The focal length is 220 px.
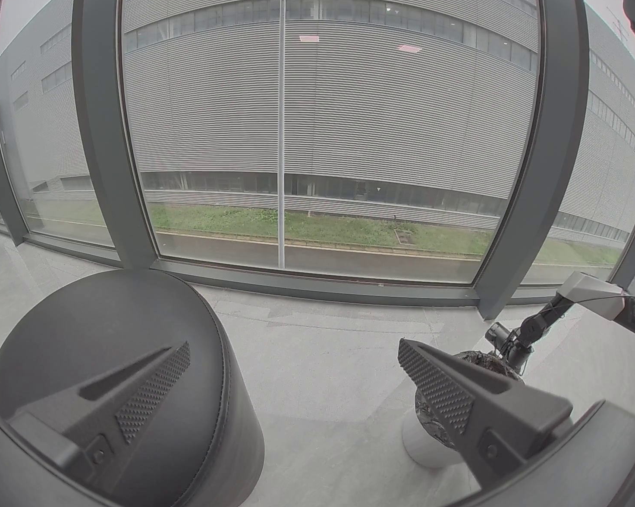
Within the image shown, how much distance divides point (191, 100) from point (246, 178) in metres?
0.306

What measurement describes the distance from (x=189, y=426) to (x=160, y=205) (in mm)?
841

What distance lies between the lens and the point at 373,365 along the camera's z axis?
0.634 metres

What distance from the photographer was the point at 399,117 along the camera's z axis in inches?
21.79

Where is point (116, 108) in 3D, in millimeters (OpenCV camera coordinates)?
(-647, -463, 459)

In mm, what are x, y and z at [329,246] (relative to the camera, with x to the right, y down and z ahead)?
(45, -26, 806)

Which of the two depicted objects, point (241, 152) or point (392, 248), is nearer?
point (241, 152)

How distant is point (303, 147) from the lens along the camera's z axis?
0.610m

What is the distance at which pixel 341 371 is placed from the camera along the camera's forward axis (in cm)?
60.9

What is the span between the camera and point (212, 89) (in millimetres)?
501

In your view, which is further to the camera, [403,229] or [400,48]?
[403,229]

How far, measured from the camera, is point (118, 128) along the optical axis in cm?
49.5

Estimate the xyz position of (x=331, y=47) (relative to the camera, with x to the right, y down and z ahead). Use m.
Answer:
(0.052, -0.540, 0.449)

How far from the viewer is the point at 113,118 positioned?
461 mm

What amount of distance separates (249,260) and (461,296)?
866mm

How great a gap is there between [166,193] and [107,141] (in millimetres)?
281

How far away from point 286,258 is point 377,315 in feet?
1.299

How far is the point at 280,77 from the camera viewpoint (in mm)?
494

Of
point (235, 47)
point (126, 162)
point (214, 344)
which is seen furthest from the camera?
point (126, 162)

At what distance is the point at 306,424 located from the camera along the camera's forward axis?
48.0 cm

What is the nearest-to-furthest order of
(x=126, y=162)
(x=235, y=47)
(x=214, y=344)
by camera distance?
(x=214, y=344)
(x=235, y=47)
(x=126, y=162)

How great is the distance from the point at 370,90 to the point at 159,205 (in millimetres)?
832
